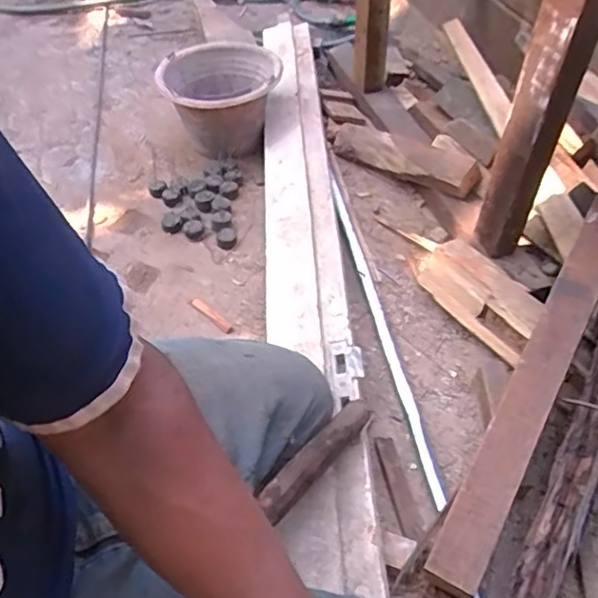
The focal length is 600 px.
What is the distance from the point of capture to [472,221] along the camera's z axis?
1008mm

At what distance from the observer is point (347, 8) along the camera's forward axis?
1.71 m

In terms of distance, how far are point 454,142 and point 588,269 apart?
425 mm

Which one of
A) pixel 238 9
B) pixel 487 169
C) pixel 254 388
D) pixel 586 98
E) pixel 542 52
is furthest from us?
pixel 238 9

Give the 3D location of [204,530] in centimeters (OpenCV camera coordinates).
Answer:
(-5.4, 13.1, 33.9)

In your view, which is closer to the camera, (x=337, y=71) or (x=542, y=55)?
(x=542, y=55)

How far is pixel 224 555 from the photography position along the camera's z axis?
1.120 ft

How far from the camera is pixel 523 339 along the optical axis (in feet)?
2.76

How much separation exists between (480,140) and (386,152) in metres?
0.18

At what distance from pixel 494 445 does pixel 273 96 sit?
89.7cm

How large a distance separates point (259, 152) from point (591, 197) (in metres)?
0.62

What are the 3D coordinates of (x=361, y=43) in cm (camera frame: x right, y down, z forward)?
(14.0, -57.2, 134.3)

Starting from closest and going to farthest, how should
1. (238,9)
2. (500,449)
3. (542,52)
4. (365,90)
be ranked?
(500,449) < (542,52) < (365,90) < (238,9)

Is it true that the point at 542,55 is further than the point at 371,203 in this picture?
No

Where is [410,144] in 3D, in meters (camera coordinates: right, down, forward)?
(0.213, -0.294, 1.140)

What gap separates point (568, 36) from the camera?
706mm

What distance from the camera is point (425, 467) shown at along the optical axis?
76.5 cm

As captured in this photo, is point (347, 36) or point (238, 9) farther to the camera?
point (238, 9)

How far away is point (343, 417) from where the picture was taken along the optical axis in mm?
691

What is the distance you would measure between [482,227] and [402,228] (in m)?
0.17

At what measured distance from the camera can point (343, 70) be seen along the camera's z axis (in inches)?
58.67

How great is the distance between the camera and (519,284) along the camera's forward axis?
90.6cm

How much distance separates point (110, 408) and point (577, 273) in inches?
26.15
